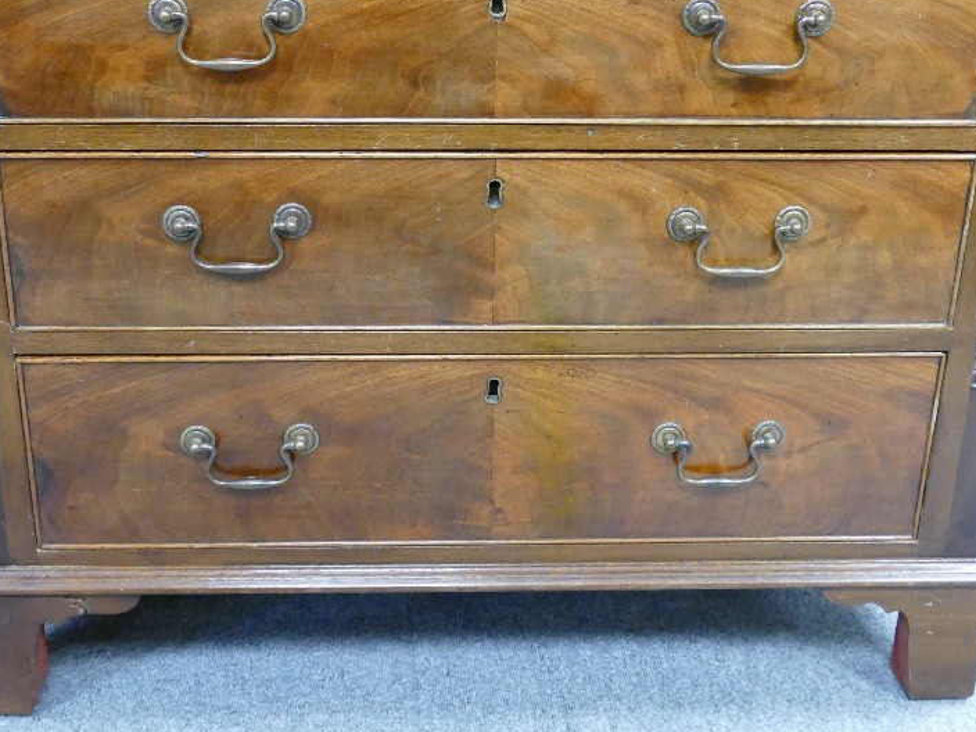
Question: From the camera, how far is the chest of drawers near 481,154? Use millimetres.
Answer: 1161 mm from the camera.

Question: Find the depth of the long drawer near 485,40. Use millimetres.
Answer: 1136 mm from the camera.

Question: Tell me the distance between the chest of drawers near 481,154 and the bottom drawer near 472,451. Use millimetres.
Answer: Just about 233 mm.

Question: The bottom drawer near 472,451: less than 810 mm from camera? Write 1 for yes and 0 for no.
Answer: 0

